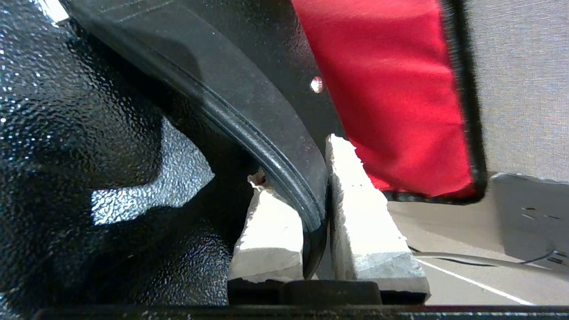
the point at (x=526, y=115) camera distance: 0.176 meters
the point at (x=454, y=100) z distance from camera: 0.196 meters
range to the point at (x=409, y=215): 0.384 meters
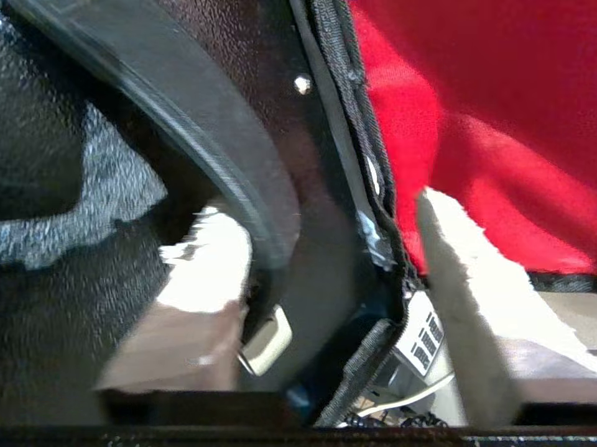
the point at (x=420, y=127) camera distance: 0.201 meters
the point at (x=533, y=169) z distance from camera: 0.183 meters
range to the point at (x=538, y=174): 0.183 meters
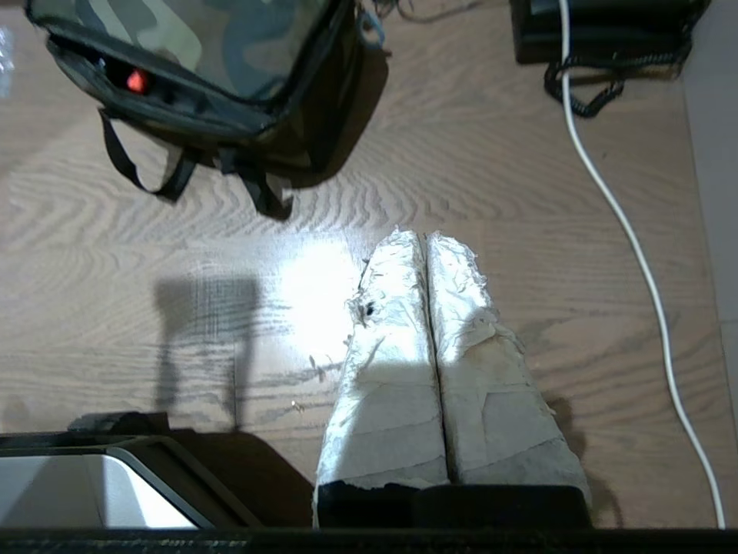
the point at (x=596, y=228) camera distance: 0.618 meters
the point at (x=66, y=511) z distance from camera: 0.372 meters
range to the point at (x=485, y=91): 0.656 meters
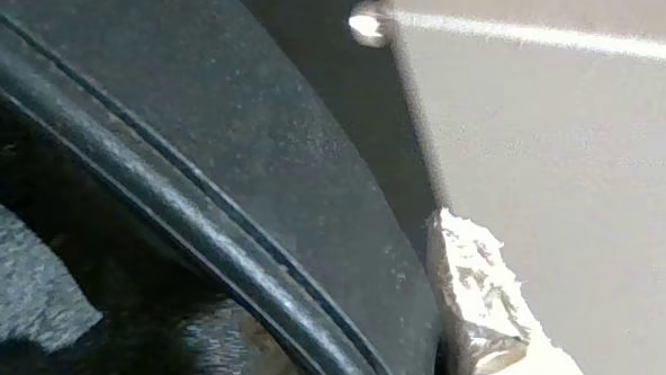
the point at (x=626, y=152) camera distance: 0.399 meters
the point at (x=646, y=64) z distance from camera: 0.411 meters
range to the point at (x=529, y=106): 0.429 meters
